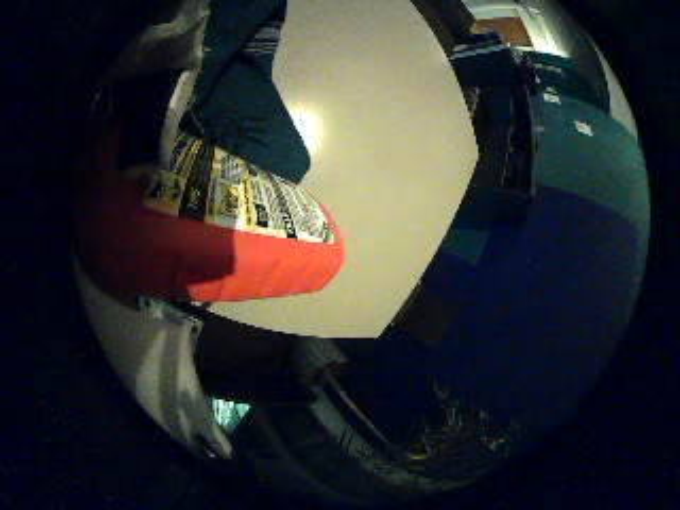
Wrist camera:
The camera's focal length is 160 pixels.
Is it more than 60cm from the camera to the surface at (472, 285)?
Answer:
yep
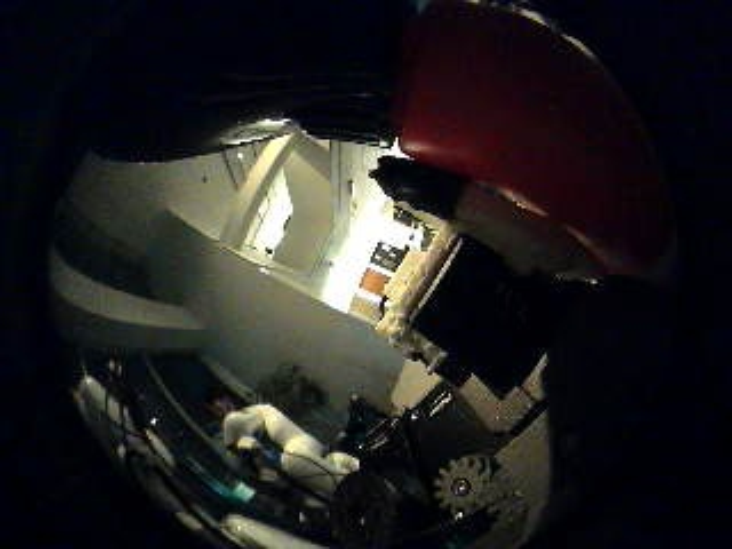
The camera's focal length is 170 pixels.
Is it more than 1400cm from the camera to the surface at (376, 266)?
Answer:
nope
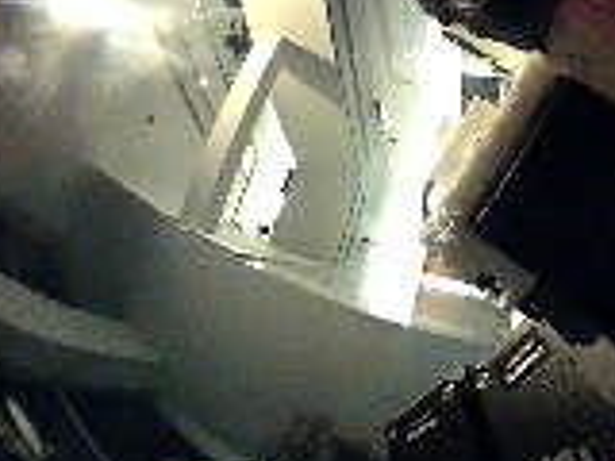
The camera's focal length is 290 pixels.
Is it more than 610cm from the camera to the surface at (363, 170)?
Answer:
nope
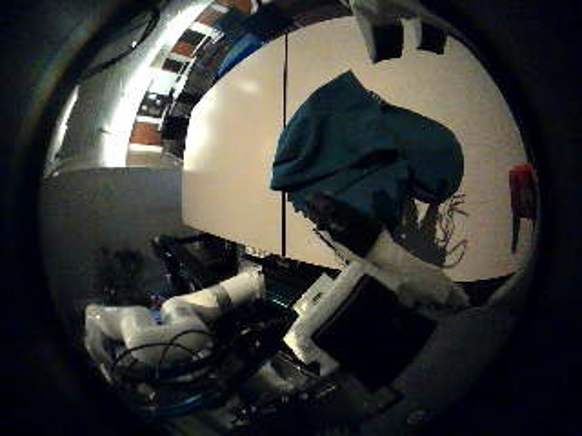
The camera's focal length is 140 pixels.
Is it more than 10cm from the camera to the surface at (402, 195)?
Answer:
yep
